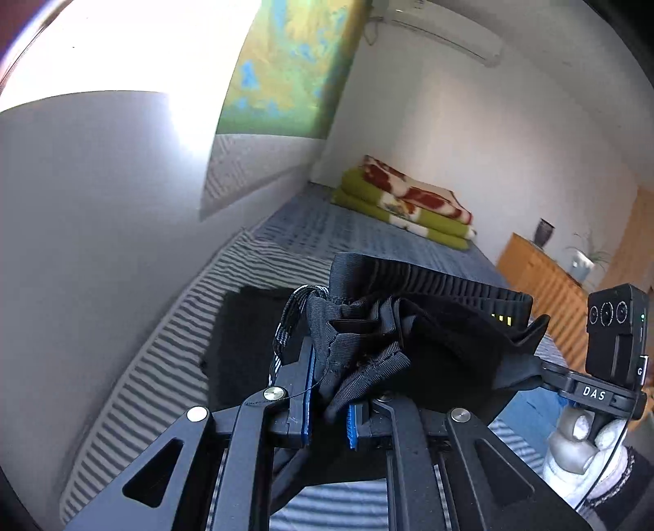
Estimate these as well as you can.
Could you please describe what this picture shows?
A black gripper holds a piece of dark clothing over a bed with striped bedding in a bedroom, with a gloved hand and another device at the right.
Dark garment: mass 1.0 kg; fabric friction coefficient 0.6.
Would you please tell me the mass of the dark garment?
The dark garment has a mass of 1.0 kg.
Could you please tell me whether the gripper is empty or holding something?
Holding something
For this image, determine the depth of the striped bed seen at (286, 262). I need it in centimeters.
82.0 cm
